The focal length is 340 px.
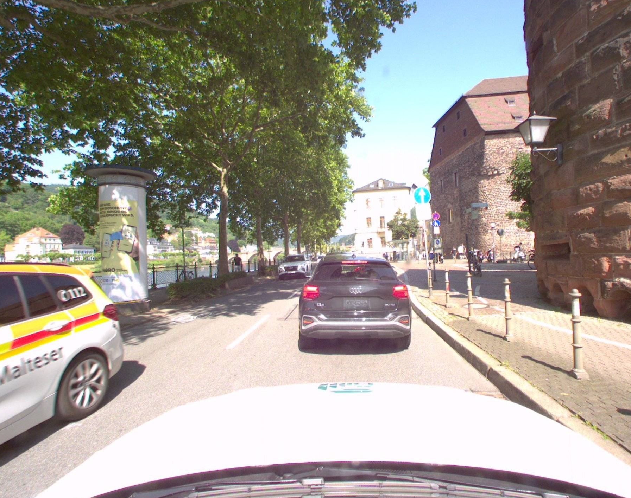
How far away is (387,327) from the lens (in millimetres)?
4959

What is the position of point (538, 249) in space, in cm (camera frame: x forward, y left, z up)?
(737, -508, 0)

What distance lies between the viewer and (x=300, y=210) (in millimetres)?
34957

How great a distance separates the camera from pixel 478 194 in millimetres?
39038

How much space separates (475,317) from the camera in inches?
253

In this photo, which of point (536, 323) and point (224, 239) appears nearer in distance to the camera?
point (536, 323)

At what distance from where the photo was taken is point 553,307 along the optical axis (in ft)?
21.5

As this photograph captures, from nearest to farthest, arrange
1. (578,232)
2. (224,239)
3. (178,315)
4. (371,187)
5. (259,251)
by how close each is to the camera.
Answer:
(578,232) < (178,315) < (224,239) < (259,251) < (371,187)

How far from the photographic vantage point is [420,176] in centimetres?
1092

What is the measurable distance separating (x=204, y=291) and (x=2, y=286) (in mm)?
11389

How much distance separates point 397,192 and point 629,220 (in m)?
64.2

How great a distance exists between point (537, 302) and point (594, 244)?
88.4 inches

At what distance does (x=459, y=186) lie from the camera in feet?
144

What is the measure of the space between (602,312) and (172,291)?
12.5 meters

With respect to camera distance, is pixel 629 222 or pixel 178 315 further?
pixel 178 315

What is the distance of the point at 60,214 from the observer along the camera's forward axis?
63.4 feet

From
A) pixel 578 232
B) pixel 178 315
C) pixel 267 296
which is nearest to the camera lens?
pixel 578 232

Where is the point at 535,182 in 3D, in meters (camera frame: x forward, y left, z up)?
(7.32, -4.94, 1.48)

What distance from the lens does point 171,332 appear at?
297 inches

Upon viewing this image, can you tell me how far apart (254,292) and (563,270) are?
11950 millimetres

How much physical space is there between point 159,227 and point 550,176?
19757 mm

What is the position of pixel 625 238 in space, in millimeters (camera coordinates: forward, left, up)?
(5053, -4930, 171)

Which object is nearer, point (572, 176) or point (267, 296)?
point (572, 176)
